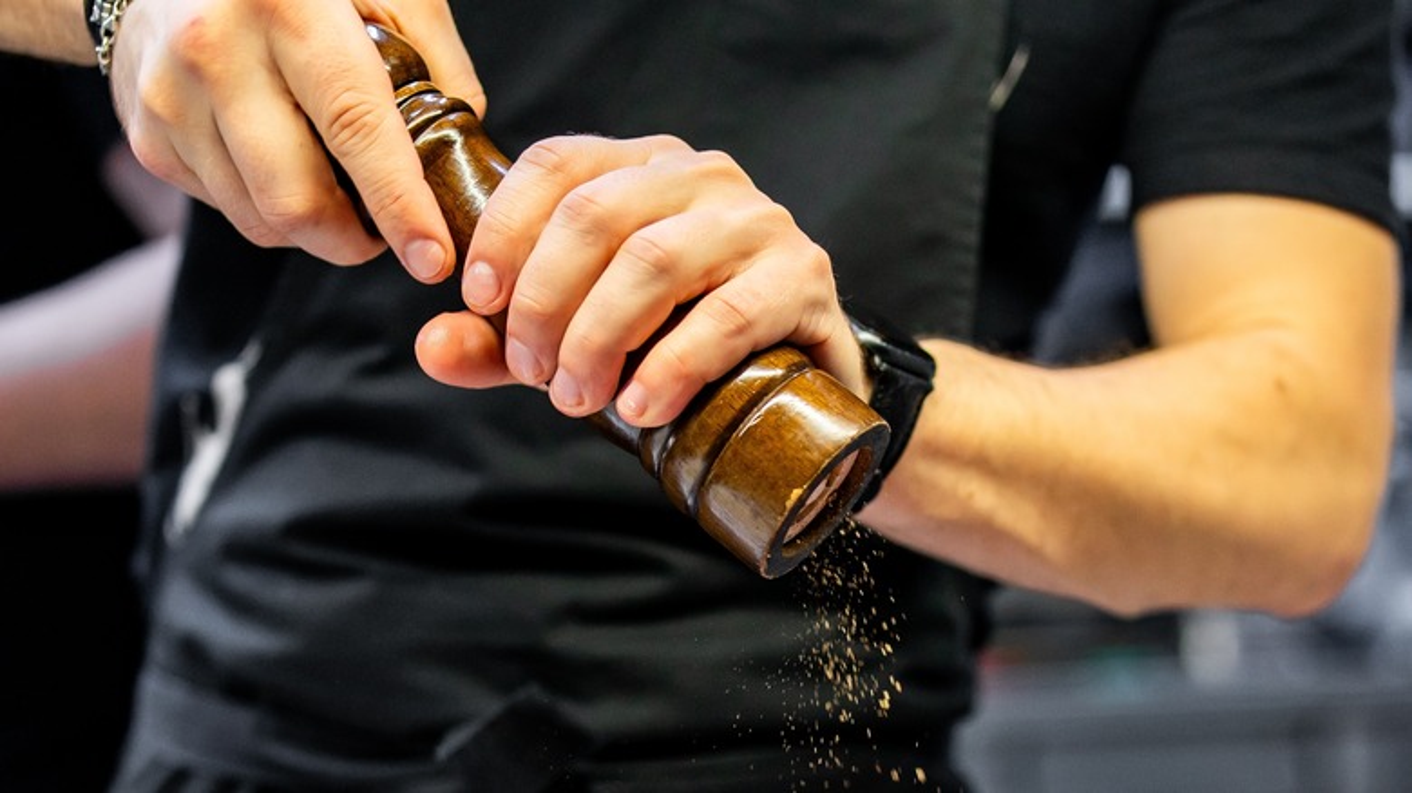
the wooden pepper grinder grip opening (centimetres):
5.2
the wooden pepper grinder depth (from camera) (centimetres):
67.9
the wooden pepper grinder tip-to-tip length (centimetres):
20.0
